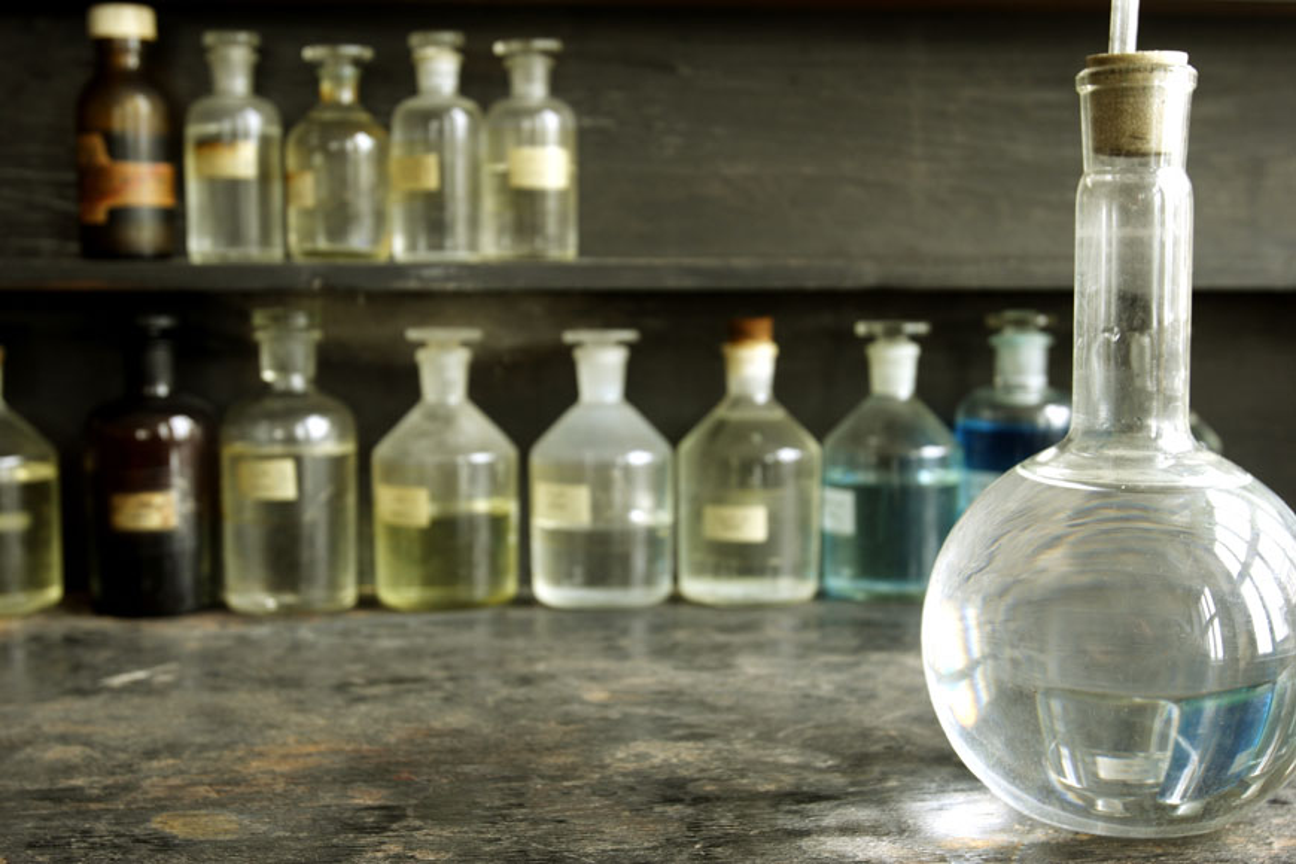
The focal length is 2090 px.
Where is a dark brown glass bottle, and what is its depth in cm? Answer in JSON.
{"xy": [151, 489], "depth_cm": 118.3}
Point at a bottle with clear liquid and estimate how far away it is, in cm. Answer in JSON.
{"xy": [289, 481], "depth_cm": 119.9}
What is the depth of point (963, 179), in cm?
128.2
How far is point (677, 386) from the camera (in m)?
1.302
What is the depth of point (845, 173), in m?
1.282
